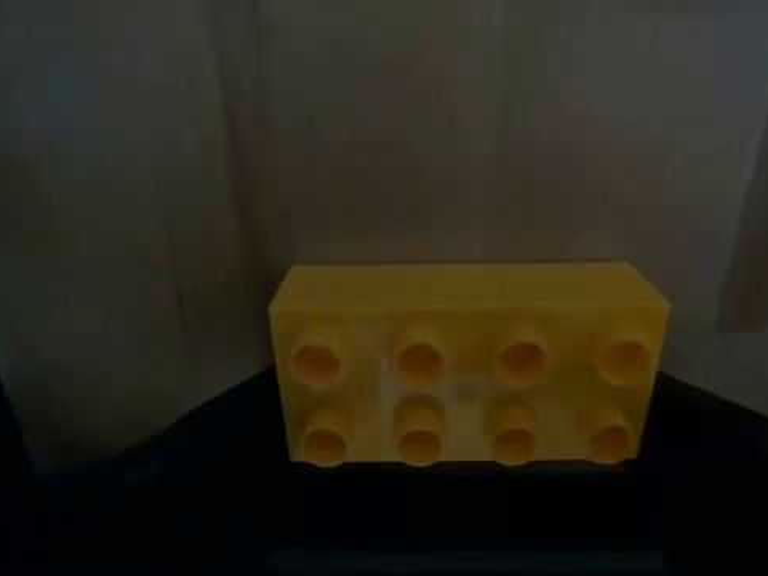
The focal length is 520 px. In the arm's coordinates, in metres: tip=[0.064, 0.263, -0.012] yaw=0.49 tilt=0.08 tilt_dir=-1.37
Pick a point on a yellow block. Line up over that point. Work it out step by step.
Yellow block: pixel (468, 360)
Going straight down, the gripper lands at: (462, 379)
Gap right in the picture ≈ -0.002 m
Gap up in the picture ≈ 0.018 m
Picture right, in the arm's axes = (cos(yaw), sin(yaw)) = (cos(0.49), sin(0.49)) = (0.882, 0.471)
Picture up, in the arm's axes = (-sin(yaw), cos(yaw)) = (-0.471, 0.882)
Move = gap right * picture right + gap up * picture up = -0.002 * (0.882, 0.471) + 0.018 * (-0.471, 0.882) = (-0.010, 0.015) m
New position = tip + move = (0.064, 0.263) + (-0.010, 0.015) = (0.054, 0.278) m
Distance to move = sqrt((-0.010)^2 + 0.015^2) = 0.018 m
Lined up to begin with (within 0.02 m)? 0.018 < 0.02, so yes
